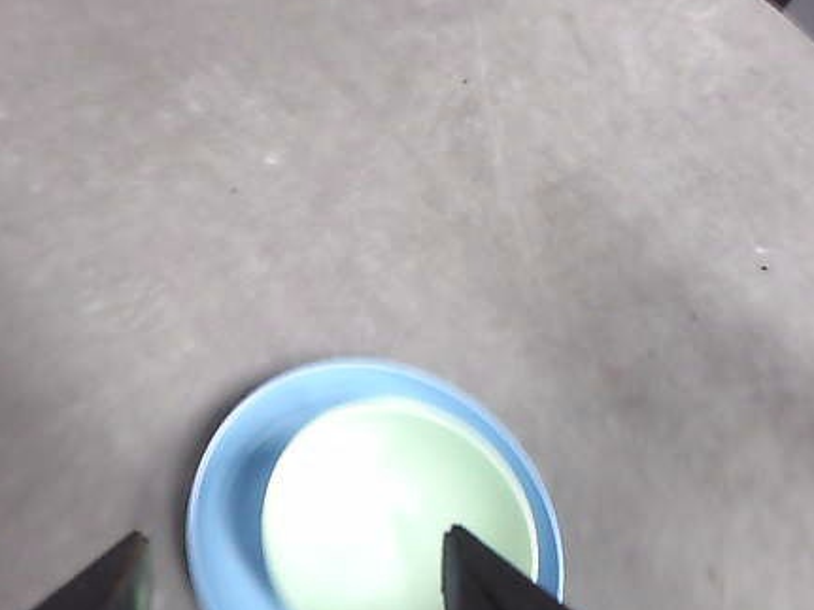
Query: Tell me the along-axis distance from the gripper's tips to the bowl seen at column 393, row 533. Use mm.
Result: 296 millimeters
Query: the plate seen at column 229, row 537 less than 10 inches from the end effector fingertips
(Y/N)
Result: N
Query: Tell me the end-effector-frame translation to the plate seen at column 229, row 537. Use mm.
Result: 37 millimeters to the left, 173 millimeters down, 272 millimeters forward
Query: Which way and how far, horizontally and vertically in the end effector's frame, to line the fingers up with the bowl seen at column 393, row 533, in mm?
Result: 50 millimeters to the right, 186 millimeters down
